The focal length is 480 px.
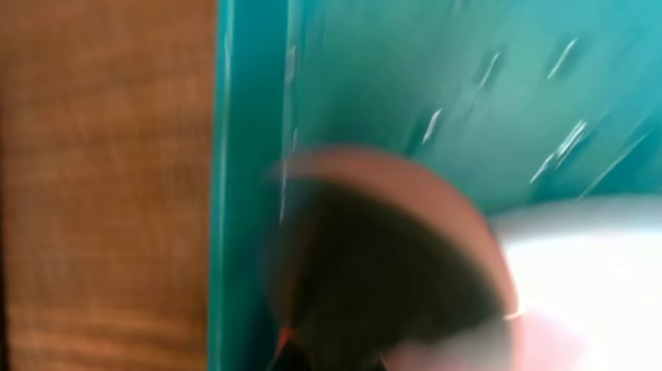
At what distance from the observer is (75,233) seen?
0.140 metres

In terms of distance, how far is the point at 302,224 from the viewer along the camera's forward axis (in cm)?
12.5

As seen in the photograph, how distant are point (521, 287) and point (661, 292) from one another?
0.108ft

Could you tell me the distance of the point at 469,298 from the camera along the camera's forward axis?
12.1 centimetres

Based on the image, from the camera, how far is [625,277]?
11.6 centimetres

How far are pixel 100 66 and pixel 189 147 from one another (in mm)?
34

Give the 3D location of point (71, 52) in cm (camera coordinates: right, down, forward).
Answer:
(-7.4, -3.8, 13.5)

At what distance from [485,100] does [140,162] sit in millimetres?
95

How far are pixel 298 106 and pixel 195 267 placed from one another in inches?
2.16

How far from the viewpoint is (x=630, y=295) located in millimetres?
117

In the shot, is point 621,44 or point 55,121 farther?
point 55,121

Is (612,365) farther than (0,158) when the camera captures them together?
No

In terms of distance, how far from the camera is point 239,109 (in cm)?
11.9

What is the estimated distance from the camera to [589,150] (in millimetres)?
119

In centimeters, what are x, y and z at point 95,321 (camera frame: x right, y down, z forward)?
(-7.1, 4.1, 14.2)

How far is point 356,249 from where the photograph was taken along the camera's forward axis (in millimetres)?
124

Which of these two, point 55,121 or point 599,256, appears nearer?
point 599,256

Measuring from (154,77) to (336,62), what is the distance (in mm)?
52

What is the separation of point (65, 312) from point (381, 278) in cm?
9.6

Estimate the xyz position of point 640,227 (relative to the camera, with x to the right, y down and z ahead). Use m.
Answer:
(0.075, 0.010, 0.115)

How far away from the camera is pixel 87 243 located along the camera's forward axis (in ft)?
0.458
